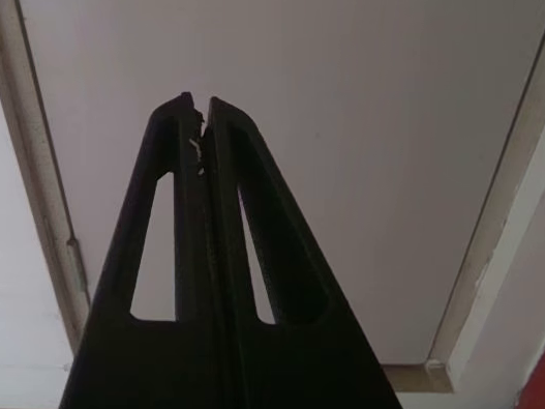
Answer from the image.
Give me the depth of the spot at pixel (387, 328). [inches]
40.8
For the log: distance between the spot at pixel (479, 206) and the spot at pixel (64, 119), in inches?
19.6
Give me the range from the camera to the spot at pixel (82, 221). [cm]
83.8
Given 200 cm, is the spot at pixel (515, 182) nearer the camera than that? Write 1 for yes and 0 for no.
1
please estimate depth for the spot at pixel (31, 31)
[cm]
63.5
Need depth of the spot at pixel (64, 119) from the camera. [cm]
71.9
